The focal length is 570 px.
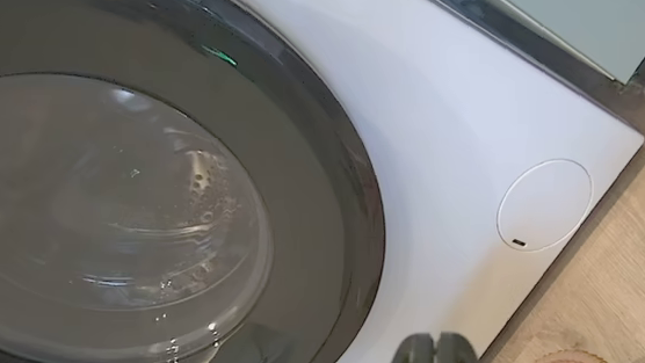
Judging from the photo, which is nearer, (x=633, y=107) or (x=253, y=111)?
(x=253, y=111)

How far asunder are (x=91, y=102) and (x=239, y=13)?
14.6 cm

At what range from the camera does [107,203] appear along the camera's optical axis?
0.55 m

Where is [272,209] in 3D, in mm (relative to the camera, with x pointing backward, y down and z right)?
(-527, 26, -44)

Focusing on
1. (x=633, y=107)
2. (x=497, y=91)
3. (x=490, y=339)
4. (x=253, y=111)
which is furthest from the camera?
(x=490, y=339)

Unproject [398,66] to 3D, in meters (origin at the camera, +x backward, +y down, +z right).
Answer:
(-0.501, -0.097, 0.065)

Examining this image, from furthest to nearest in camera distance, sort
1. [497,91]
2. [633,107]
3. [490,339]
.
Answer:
[490,339] → [633,107] → [497,91]

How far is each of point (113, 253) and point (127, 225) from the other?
0.117ft

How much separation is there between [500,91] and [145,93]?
300 mm

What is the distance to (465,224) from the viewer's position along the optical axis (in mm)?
586

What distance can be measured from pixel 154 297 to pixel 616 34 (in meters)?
0.52

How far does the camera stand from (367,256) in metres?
0.54

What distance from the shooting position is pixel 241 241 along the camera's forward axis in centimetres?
56.6

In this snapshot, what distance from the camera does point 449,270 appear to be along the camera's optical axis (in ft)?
2.01

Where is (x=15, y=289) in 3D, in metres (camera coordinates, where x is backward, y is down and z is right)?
(-0.575, 0.102, -0.282)

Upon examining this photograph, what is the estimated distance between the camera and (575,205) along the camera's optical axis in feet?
1.97

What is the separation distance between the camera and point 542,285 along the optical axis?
67.5 centimetres

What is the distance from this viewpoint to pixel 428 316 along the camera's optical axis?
2.094ft

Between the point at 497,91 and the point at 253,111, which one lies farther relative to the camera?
the point at 497,91

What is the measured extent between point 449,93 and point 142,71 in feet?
0.82

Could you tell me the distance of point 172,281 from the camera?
23.43 inches

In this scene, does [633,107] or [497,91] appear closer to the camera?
[497,91]

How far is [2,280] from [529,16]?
53.3 cm
